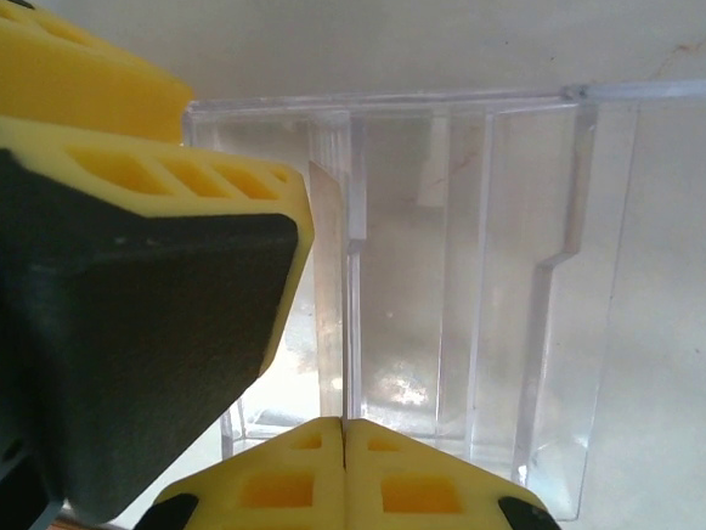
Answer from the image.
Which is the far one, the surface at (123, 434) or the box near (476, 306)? box near (476, 306)
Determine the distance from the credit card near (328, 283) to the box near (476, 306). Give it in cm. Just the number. 4.2
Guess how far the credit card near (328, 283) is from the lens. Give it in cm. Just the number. 13.8
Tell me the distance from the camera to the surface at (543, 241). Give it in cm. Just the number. 12.7
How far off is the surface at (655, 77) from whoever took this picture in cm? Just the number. 11.3
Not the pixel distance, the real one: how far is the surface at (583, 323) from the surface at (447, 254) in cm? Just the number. 4.2
